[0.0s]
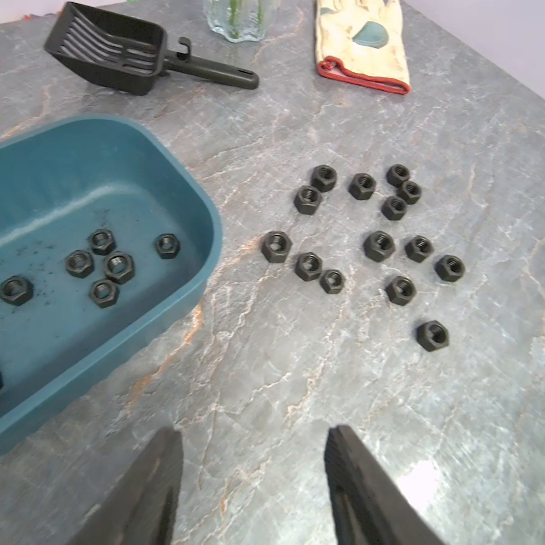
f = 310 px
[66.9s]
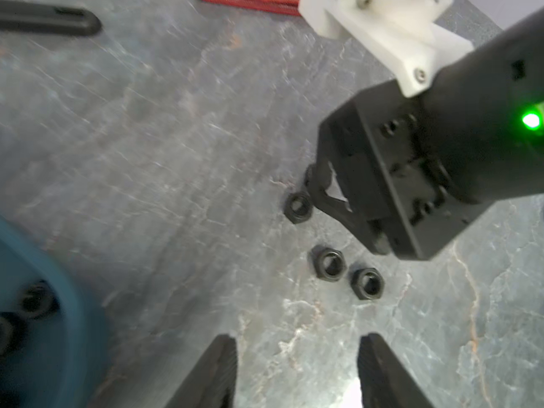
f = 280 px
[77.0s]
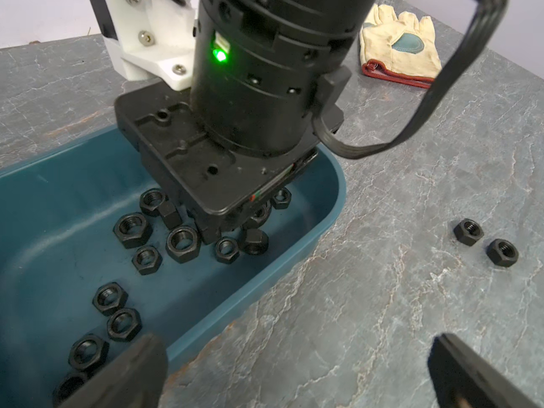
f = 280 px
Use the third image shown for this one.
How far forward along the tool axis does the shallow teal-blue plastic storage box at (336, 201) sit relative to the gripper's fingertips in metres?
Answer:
0.108 m
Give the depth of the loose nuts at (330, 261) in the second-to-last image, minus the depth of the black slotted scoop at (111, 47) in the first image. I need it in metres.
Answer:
-0.157 m
